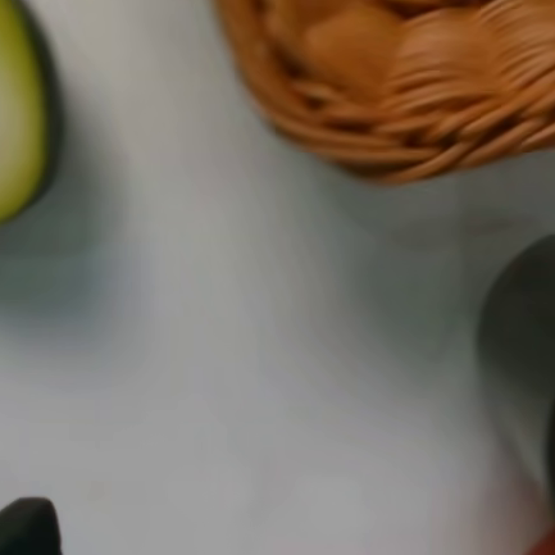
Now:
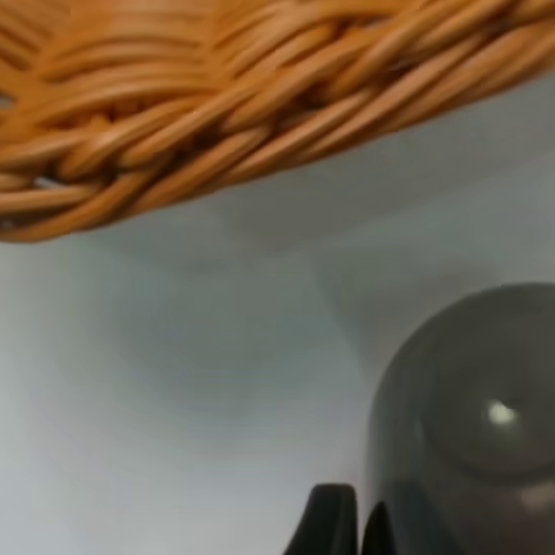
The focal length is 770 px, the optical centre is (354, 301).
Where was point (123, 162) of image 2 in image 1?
[459, 135]
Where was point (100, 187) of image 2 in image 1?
[440, 150]
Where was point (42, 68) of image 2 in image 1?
[394, 82]
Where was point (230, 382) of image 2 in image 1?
[431, 336]
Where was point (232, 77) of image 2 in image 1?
[519, 89]
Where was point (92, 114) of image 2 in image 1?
[434, 108]
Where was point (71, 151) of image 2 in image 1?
[429, 127]
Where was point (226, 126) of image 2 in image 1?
[521, 116]
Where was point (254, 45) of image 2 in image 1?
[532, 70]
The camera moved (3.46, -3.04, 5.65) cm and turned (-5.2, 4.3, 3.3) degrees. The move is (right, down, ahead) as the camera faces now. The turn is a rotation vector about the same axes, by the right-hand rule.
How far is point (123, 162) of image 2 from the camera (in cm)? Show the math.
In image 1: (459, 135)
Lens distortion: small
With the camera's turn undone = (459, 135) rotated by (5.2, -4.3, -3.3) degrees = (391, 57)
Disparity in x = 391 - 123 = 268 px
Pixels from centre = 391 - 354 = 37 px
Depth = (focal length × move right - pixels from centre × move ahead) / disparity = (770 × 3.46 - 37 × 5.65) / 268 = (2664.2 - 209.05) / 268 = 2455.15 / 268 = 9.2 cm
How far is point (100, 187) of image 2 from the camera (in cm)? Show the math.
In image 1: (440, 150)
Lens distortion: small
With the camera's turn undone = (440, 150) rotated by (5.2, -4.3, -3.3) degrees = (372, 74)
Disparity in x = 372 - 100 = 272 px
Pixels from centre = 372 - 354 = 18 px
Depth = (focal length × move right - pixels from centre × move ahead) / disparity = (770 × 3.46 - 18 × 5.65) / 272 = (2664.2 - 101.7) / 272 = 2562.5 / 272 = 9.4 cm
